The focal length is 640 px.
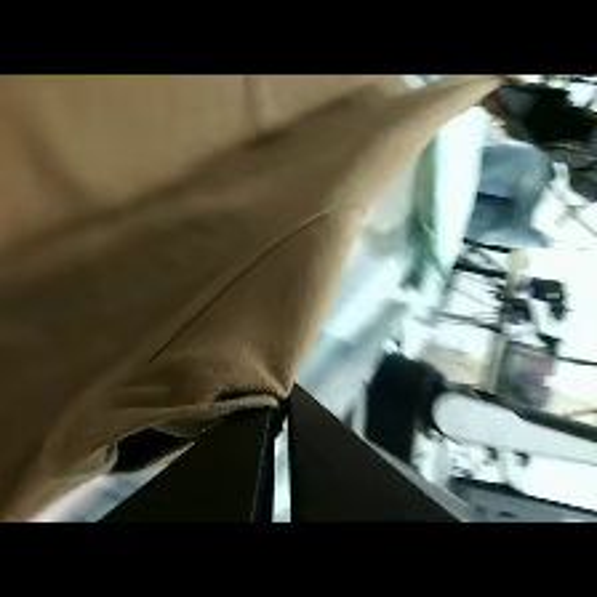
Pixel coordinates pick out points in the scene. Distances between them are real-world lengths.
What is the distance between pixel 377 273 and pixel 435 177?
0.193 m

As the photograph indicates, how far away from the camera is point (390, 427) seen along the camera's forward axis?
31.99 inches

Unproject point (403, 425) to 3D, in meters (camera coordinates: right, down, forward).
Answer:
(0.157, 0.146, 0.802)

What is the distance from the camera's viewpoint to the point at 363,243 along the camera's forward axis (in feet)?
2.498

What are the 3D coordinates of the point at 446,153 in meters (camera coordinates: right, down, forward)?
(0.240, -0.222, 0.911)

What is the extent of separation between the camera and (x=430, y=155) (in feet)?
2.943

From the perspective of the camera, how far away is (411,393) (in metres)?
0.792

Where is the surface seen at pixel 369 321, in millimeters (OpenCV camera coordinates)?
(118, 16, 829)

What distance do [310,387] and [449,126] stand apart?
0.451 m

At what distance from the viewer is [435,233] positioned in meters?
0.958

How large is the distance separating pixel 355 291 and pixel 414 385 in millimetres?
143

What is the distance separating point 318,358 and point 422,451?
24.9cm

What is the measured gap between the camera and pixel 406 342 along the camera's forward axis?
1045 millimetres

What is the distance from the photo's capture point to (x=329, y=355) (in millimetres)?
699

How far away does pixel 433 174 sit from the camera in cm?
91.3

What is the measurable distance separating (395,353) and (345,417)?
5.54 inches

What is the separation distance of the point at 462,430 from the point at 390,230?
0.905 feet

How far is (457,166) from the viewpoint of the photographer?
3.164 ft
